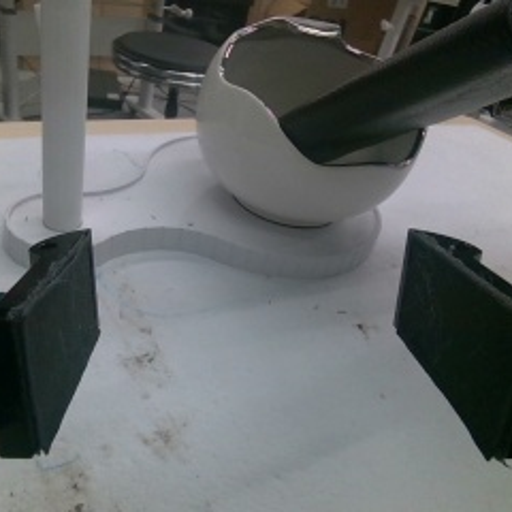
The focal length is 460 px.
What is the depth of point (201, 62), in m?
1.113
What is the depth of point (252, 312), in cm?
24.1
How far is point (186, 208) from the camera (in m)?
0.289
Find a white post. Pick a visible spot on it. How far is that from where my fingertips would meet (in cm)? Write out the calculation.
Where the fingertips would meet: pixel (246, 286), depth ≈ 11.4 cm
White post: pixel (75, 30), depth ≈ 19.3 cm
Ahead = object depth − fingertip depth = 19.3 − 11.4 = 7.9 cm
Right of the fingertips ≈ -6.5 cm
Down from the fingertips ≈ -10.2 cm
Distance = √(ahead² + right² + down²) = √(7.9² + (-6.5)² + (-10.2)²) = 14.4 cm
